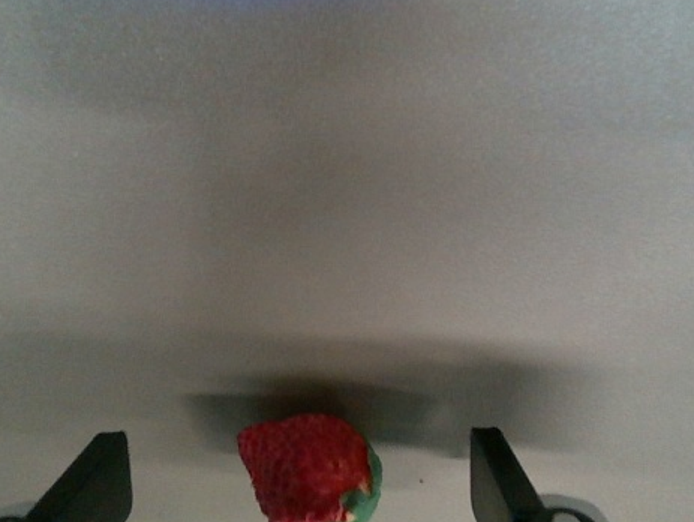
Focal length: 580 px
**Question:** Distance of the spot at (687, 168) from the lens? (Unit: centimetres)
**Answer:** 11.8 cm

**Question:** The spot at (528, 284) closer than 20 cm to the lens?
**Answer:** Yes

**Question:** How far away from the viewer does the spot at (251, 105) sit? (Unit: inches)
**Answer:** 4.7 in

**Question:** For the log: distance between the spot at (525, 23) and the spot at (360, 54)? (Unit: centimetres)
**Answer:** 3.2 cm

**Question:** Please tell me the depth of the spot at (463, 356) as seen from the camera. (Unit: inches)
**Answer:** 5.7 in

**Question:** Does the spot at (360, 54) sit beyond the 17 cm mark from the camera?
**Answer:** No

